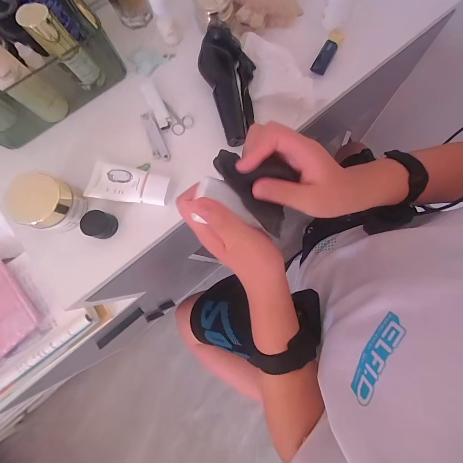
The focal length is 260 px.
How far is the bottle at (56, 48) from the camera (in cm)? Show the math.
Edges: (22, 5), (102, 84)
Actual size ≈ 14.8 cm
Size in the image = √((102 − 22)² + (84 − 5)²) = 112 px
Distance = focal length × actual size ÷ size in the image = 260 × 14.8 ÷ 112 = 34.4 cm
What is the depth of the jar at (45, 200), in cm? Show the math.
Edges: (3, 203), (87, 203)
Actual size ≈ 10.4 cm
Size in the image = 87 − 3 = 84 px
Distance = focal length × actual size ÷ size in the image = 260 × 10.4 ÷ 84 = 32.2 cm
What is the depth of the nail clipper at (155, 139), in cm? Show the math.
Edges: (145, 113), (164, 160)
Actual size ≈ 7.4 cm
Size in the image = √((164 − 145)² + (160 − 113)²) = 51 px
Distance = focal length × actual size ÷ size in the image = 260 × 7.4 ÷ 51 = 37.7 cm
